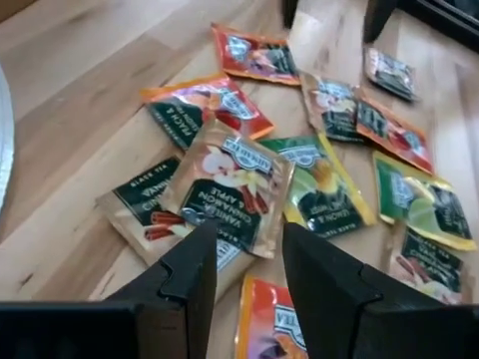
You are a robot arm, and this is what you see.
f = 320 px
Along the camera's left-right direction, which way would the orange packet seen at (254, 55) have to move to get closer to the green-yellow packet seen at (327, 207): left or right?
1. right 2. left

1

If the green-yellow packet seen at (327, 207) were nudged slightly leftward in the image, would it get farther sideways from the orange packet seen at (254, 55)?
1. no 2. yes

1

